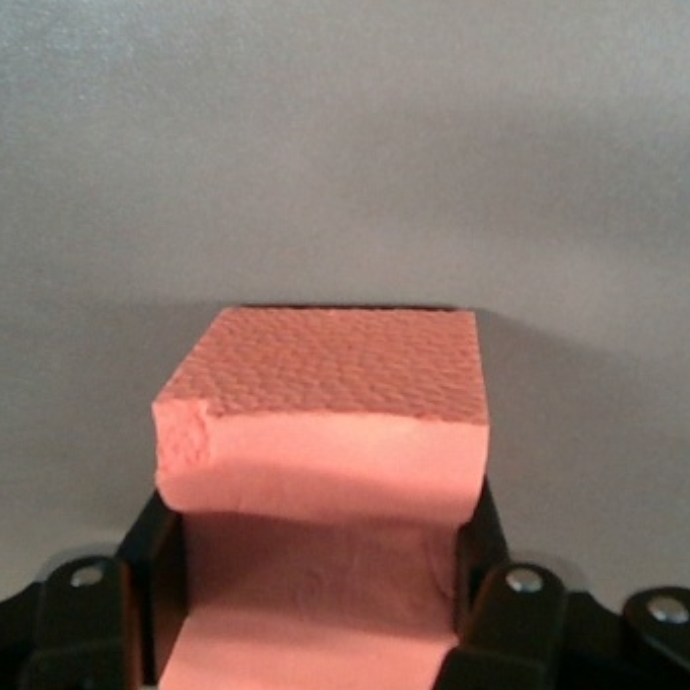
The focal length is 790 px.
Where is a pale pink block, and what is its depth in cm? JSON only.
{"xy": [324, 432], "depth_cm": 13.4}
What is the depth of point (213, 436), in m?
0.136
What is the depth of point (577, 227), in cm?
18.5
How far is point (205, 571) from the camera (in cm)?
14.1
